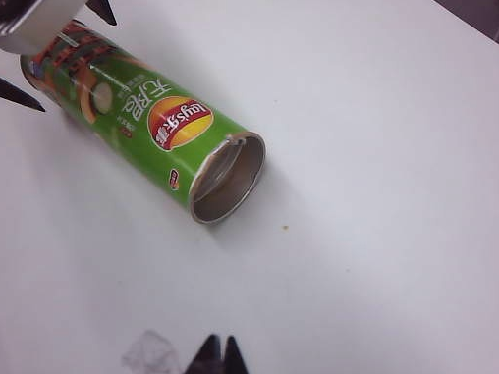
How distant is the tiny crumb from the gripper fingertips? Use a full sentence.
Measured at the fingertips, my distance to the tiny crumb is 0.212 m.
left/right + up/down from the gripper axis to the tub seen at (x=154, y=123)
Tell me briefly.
It's 0.065 m left and 0.043 m down.
